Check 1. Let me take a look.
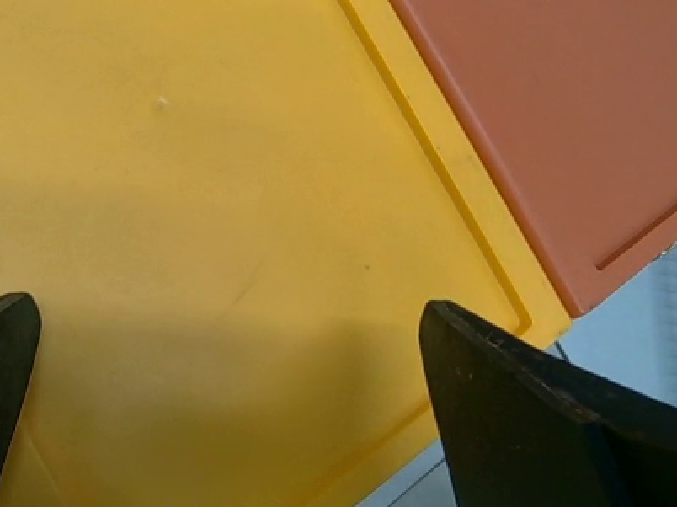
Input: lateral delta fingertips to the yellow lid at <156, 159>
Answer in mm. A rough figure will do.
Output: 19 millimetres to the left.
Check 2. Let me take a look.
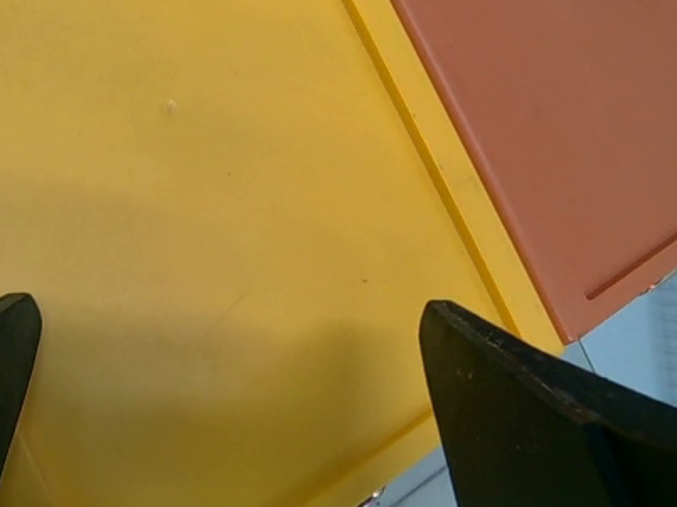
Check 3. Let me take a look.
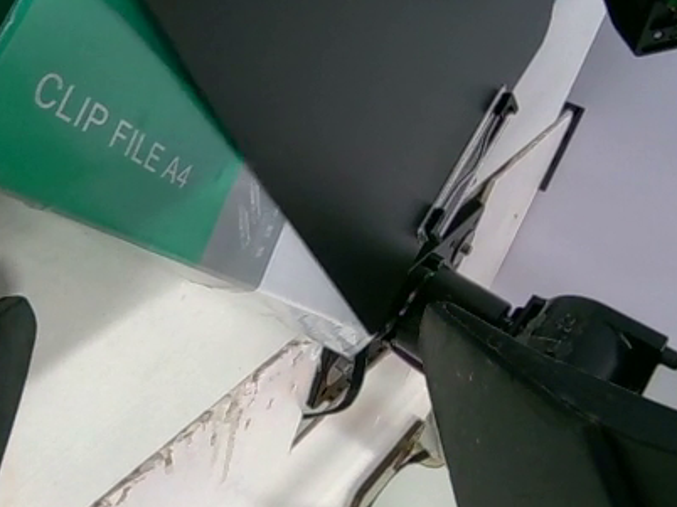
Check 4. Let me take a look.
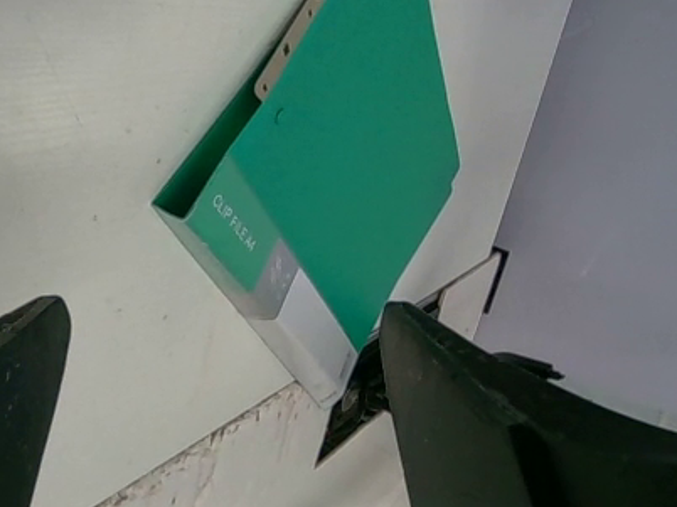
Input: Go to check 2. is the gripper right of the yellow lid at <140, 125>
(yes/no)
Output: Yes.
